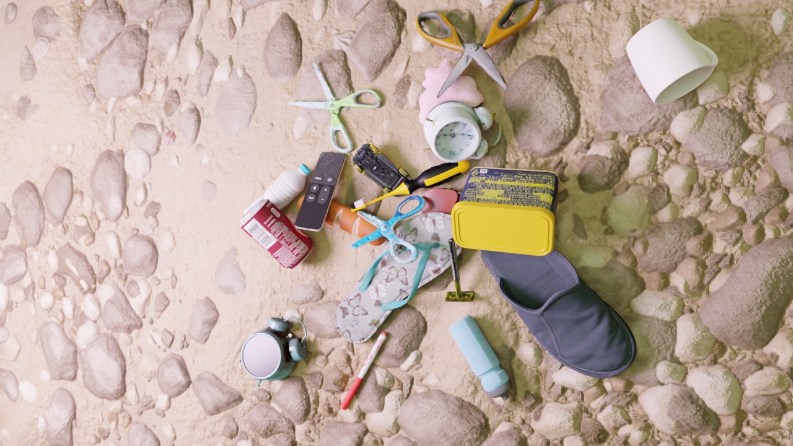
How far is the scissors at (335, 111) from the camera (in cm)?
95.2
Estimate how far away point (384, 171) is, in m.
0.891
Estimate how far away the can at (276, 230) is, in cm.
92.0
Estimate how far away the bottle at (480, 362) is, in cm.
83.0
